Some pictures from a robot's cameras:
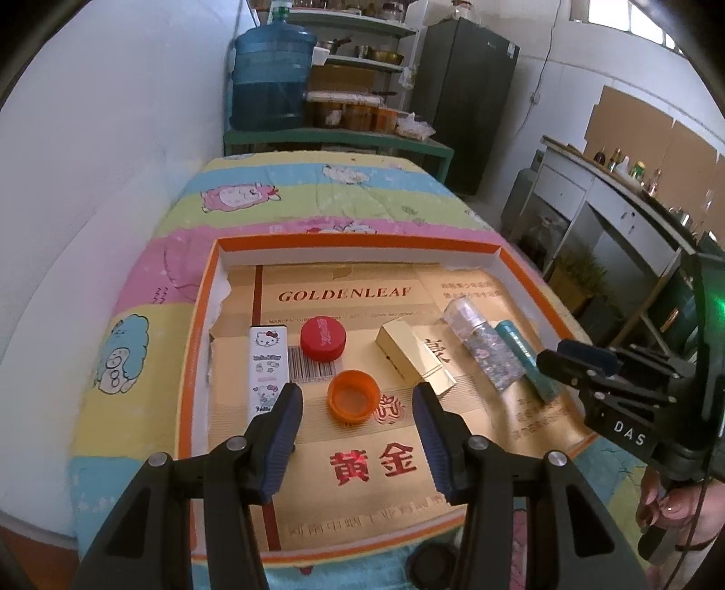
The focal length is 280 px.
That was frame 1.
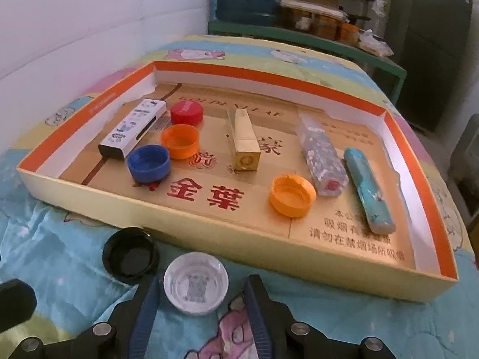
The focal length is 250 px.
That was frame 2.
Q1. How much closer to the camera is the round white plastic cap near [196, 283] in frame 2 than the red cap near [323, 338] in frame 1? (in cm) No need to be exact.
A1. 5

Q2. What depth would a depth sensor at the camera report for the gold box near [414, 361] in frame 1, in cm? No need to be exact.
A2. 17

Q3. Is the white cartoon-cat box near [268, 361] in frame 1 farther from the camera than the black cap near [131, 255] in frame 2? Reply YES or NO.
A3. YES

